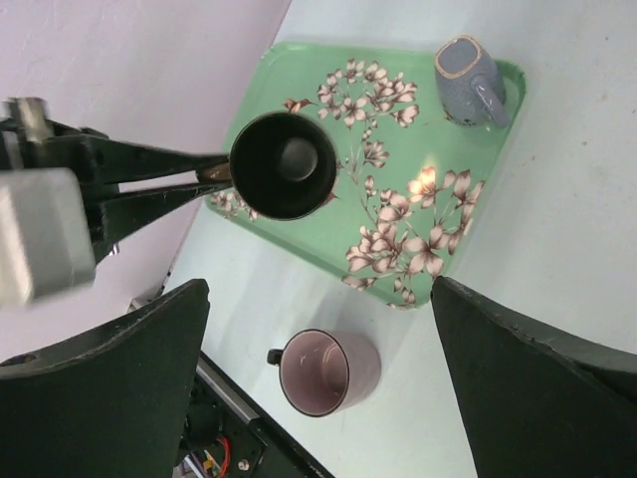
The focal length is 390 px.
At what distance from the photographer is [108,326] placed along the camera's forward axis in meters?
0.10

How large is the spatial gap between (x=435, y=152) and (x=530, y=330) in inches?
16.16

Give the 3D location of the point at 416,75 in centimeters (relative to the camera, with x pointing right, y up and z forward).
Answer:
(12.3, 21.8, 50.7)

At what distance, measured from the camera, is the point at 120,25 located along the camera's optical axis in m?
0.56

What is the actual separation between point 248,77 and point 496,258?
57.7cm

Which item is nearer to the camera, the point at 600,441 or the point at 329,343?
the point at 600,441

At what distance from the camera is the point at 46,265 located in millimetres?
120

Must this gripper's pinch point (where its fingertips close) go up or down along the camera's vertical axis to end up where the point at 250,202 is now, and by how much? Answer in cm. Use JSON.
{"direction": "up", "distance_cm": 4.1}

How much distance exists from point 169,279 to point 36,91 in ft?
1.14

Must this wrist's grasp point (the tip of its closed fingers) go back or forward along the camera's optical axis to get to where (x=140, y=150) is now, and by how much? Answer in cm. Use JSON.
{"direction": "forward", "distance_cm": 5.6}

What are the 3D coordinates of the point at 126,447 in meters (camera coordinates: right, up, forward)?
(-0.044, -0.047, 0.087)

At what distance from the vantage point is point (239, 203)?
64.0 cm

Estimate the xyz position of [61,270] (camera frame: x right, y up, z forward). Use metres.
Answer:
(-0.084, -0.009, 0.124)

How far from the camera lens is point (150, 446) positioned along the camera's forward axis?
99mm

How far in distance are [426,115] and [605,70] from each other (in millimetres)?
185

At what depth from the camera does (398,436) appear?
1.413 ft

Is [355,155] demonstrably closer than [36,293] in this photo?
No

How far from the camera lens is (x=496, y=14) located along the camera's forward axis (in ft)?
1.53

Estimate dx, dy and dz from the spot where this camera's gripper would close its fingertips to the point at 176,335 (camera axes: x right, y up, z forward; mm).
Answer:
(-43, -11, -33)

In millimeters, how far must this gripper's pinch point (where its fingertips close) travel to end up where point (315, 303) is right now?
383

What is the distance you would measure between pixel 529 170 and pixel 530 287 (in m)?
0.12

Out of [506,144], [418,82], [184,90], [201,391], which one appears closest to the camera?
[506,144]

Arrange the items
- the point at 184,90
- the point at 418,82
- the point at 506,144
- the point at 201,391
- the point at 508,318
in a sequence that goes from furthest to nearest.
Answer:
the point at 184,90 → the point at 201,391 → the point at 418,82 → the point at 506,144 → the point at 508,318

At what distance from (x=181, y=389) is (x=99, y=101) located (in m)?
0.60

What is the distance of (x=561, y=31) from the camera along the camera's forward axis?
16.62 inches

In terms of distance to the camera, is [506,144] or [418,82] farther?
[418,82]

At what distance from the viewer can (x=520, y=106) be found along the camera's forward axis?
42.6 cm
